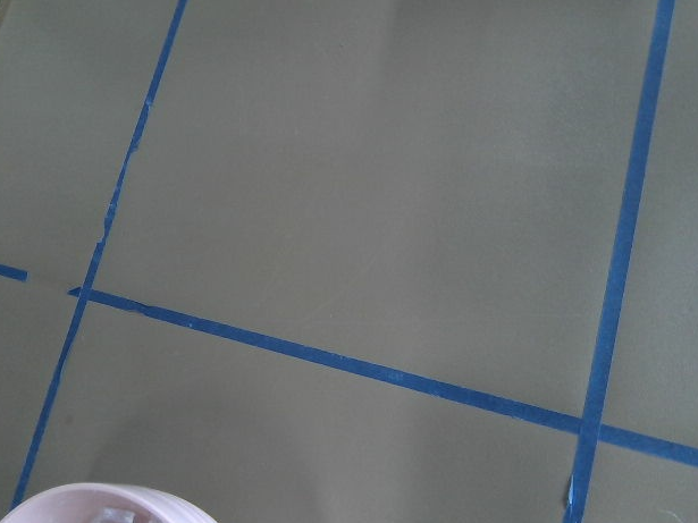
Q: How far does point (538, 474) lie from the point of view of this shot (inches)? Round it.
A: 12 inches.
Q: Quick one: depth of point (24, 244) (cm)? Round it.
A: 48 centimetres.
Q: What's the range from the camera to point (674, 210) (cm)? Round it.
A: 32 centimetres.
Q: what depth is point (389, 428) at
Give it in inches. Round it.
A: 14 inches.
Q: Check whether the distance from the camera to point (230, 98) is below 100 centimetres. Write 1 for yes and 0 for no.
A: 1
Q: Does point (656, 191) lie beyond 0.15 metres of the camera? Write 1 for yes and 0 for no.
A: 1
